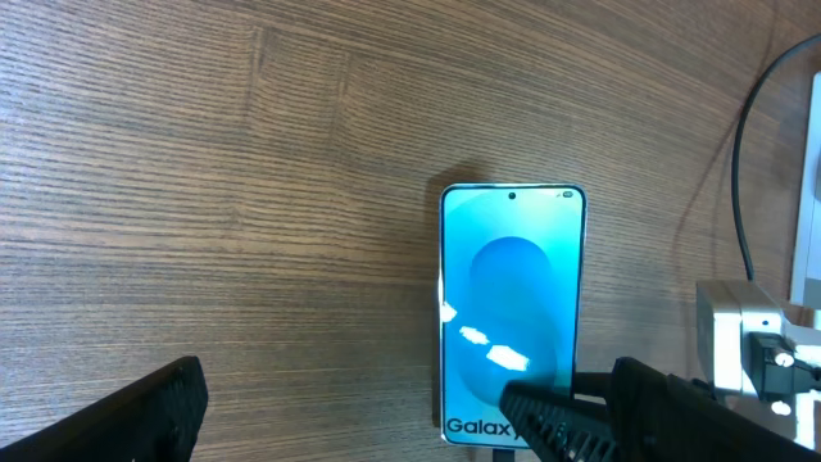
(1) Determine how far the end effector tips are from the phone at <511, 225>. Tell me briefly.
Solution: The Euclidean distance from the gripper fingertips to the phone at <511, 225> is 11.7 cm.
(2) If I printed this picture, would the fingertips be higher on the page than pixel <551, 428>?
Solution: Yes.
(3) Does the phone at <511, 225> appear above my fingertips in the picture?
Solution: Yes.
